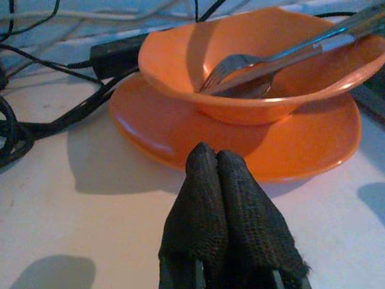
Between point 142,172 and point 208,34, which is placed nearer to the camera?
point 142,172

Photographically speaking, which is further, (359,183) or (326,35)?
(326,35)

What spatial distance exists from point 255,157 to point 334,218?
0.064 m

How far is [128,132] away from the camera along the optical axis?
0.676 ft

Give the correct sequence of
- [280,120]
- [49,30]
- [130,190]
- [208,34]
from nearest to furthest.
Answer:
[130,190]
[280,120]
[208,34]
[49,30]

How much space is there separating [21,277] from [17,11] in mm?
330

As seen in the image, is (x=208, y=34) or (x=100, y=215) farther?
(x=208, y=34)

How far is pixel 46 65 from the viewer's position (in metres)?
0.322

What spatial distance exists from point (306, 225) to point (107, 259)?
12.3 cm

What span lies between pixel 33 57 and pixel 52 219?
25.2cm

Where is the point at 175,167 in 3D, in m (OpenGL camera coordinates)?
(-0.014, -0.016, -0.175)

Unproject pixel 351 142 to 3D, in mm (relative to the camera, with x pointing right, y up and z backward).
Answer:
(109, 2, -169)

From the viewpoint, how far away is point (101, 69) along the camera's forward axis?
1.046 feet

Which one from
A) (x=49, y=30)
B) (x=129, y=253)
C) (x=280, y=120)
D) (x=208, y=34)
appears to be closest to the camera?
(x=129, y=253)

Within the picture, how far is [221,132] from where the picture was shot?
0.211 metres

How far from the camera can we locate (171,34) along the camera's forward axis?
253mm

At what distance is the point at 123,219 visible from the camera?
16.6 cm

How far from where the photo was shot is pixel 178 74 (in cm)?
23.7

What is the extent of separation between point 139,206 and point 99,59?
0.226 metres

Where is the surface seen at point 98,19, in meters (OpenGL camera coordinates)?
(-0.133, 0.173, -0.330)

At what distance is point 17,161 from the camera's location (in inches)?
8.61

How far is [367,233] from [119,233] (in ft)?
0.493

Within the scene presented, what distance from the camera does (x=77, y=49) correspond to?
349 millimetres
